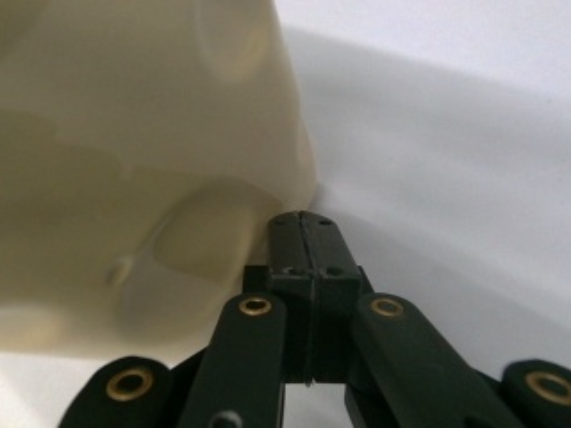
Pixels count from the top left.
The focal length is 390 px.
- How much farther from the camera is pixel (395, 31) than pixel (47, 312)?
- 3.3 inches
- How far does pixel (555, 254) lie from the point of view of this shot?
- 4.4 inches
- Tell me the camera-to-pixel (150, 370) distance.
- 2.2 inches
